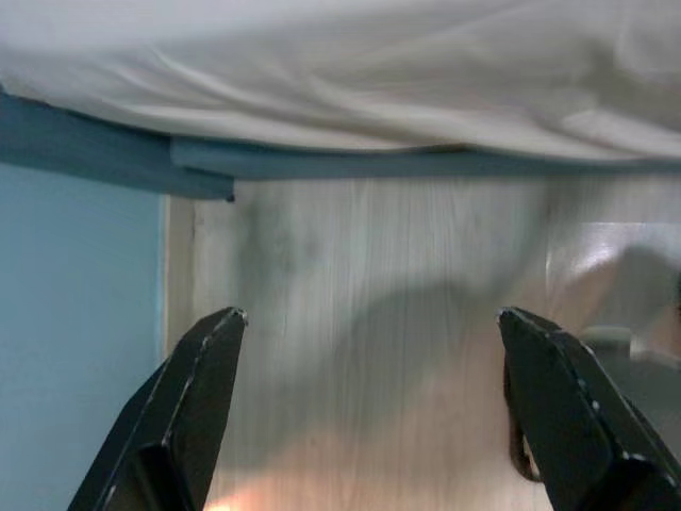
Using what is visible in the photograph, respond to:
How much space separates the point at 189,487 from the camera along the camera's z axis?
0.071 metres

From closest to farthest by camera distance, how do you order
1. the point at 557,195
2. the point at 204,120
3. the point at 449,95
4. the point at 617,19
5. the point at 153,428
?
the point at 153,428, the point at 617,19, the point at 449,95, the point at 204,120, the point at 557,195

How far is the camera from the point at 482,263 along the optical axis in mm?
606

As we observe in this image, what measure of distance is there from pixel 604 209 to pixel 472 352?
0.259 meters

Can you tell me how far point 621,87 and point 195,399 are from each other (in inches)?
13.10

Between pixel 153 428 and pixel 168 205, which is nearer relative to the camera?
pixel 153 428

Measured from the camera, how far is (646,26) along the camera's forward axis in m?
0.233

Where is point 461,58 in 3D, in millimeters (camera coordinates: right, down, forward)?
(74, -125, 274)

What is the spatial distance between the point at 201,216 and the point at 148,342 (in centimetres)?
21.2

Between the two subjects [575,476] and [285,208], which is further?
[285,208]

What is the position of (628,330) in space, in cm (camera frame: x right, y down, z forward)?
(36.8, 9.8, 55.8)

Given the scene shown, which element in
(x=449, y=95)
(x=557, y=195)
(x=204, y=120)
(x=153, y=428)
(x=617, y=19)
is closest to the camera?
(x=153, y=428)

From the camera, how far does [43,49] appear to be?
324 mm

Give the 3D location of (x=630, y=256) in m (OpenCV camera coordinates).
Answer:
(0.370, 0.002, 0.557)

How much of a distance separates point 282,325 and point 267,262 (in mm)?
102

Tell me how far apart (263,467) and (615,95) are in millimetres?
676

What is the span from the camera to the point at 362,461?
652 mm

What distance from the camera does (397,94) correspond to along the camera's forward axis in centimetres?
32.1

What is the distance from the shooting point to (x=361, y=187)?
2.124ft

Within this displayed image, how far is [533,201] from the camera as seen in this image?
0.587 meters

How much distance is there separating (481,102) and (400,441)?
50.0 centimetres

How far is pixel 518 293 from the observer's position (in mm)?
595

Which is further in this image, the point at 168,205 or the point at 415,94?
the point at 168,205
